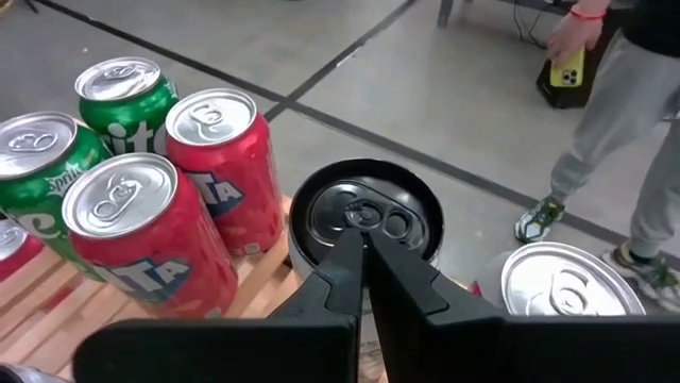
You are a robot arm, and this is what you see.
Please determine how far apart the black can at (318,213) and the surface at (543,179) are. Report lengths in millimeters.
roughly 1843 millimeters

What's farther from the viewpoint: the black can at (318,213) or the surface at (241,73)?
That would be the surface at (241,73).

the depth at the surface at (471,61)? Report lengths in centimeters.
It's roughly 231.9 centimeters from the lens.

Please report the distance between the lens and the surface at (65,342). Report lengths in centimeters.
The surface at (65,342) sits about 24.2 centimeters away.

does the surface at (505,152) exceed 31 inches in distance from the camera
Yes.

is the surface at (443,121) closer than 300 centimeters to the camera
Yes.

